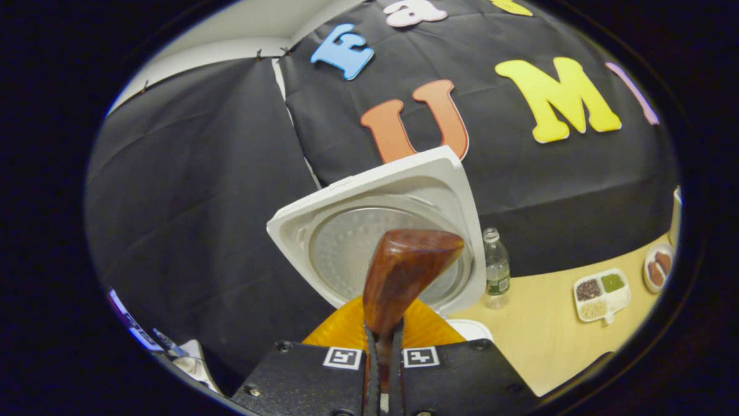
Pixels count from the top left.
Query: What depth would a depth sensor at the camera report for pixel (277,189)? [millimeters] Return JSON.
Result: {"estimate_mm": 768}
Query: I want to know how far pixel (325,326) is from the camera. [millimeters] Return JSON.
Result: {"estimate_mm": 91}
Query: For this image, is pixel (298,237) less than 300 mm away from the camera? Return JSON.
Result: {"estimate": true}
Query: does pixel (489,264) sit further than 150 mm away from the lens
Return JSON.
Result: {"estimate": true}
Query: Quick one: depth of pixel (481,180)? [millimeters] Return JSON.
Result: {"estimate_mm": 492}
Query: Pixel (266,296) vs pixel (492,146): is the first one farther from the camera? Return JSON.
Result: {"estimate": true}
